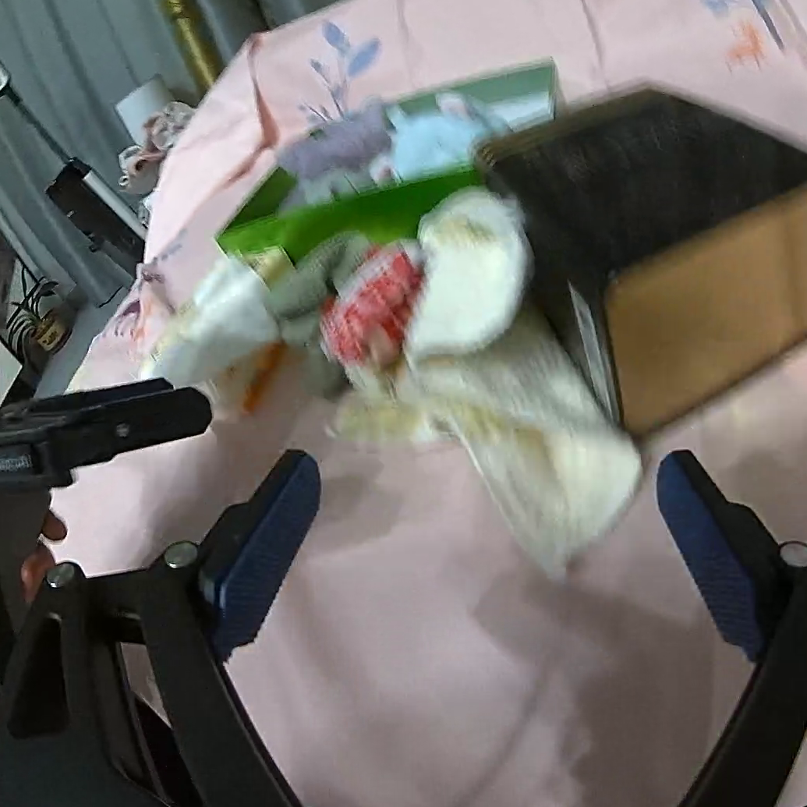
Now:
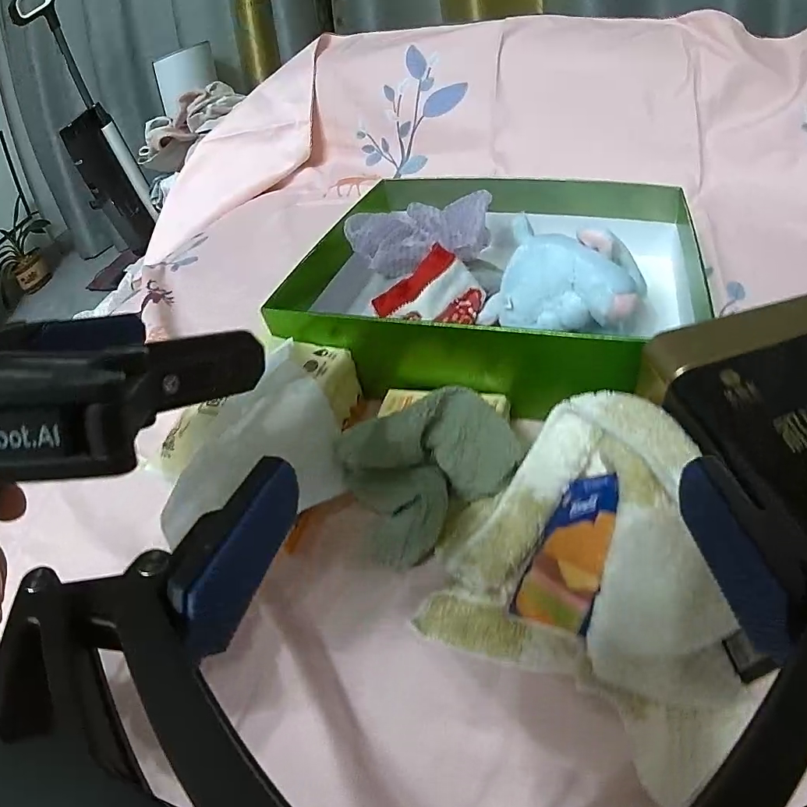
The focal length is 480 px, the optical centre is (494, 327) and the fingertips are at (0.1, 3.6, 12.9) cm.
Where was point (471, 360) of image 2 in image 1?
[370, 219]
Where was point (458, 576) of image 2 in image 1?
[360, 383]
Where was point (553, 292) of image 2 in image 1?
[427, 154]
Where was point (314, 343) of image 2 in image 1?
[255, 249]
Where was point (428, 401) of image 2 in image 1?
[325, 247]
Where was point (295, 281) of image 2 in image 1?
[243, 213]
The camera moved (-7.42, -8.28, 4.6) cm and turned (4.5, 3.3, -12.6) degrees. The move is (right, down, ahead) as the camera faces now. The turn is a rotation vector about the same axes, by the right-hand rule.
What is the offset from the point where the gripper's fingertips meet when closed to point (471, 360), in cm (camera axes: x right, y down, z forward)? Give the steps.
In image 1: (370, 219)
Lens distortion: small
With the camera's turn undone = (370, 219) rotated by (-4.5, -3.3, 12.6) degrees = (365, 229)
Shift in y = 229 − 360 = -131 px
Pixels from centre = 229 − 327 = -98 px
Depth = (focal length × move down − pixels from centre × move ahead) ÷ shift = (480 × (-8.28) − (-98) × 4.6) ÷ (-131) = (-3974.4 − (-450.8)) ÷ (-131) = -3523.6 ÷ (-131) = 26.9 cm
Right of the camera = (x − centre x) × depth ÷ focal length = (471 − 494) × 26.9 ÷ 480 = -1.3 cm
Down from the camera = (y − centre y) × depth ÷ focal length = (360 − 327) × 26.9 ÷ 480 = 1.8 cm
From the fingertips = (right, down, depth) − fingertips = (-1.3, 1.8, 26.9) − (0.1, 3.6, 12.9) = (-1.4, -1.8, 14.0) cm
Between the fingers? no
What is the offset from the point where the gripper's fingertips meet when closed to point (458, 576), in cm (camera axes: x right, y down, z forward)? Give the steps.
In image 1: (360, 383)
Lens distortion: too large to triangulate
Depth by eye ≈ 19.1 cm
Right of the camera ≈ -1.6 cm
Down from the camera ≈ 11.0 cm
From the fingertips = (right, down, depth) − fingertips = (-1.6, 11.0, 19.1) − (0.1, 3.6, 12.9) = (-1.7, 7.4, 6.2) cm
Between the fingers? no
